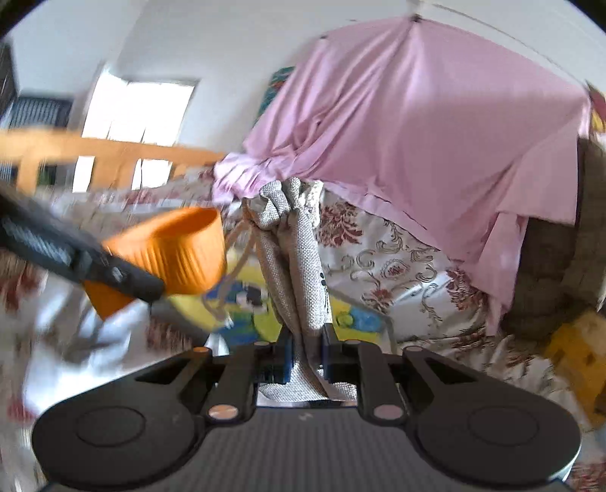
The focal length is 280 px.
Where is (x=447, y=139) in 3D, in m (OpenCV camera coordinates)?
(0.529, -0.466, 0.883)

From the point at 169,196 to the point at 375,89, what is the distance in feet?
2.919

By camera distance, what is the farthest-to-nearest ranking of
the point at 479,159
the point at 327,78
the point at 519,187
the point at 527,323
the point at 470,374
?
the point at 327,78
the point at 479,159
the point at 519,187
the point at 527,323
the point at 470,374

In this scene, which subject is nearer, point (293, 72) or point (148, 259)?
point (148, 259)

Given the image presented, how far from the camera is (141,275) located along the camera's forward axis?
0.433 feet

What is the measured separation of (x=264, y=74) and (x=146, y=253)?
4.469ft

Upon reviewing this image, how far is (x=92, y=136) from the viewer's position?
0.405 m

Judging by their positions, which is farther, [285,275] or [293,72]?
[293,72]

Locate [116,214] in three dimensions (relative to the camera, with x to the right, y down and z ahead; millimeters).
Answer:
(-319, -83, 387)

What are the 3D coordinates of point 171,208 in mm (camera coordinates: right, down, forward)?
(-275, -113, 520)

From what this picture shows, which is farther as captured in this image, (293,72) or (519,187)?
(293,72)

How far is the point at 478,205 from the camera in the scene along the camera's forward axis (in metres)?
0.863

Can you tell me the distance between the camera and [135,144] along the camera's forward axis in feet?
1.706

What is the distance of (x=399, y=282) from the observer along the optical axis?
584 mm

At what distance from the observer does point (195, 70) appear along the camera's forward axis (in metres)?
1.252

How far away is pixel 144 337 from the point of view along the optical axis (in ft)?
1.001

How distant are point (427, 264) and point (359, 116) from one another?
2.208 feet

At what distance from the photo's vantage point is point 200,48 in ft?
3.975

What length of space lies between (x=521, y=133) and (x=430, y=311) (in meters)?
0.860

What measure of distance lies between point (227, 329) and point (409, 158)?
0.880 m

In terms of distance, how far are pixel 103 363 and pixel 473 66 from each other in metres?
1.410

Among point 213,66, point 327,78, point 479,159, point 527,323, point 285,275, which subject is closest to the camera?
point 285,275

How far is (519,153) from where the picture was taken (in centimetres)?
77.4
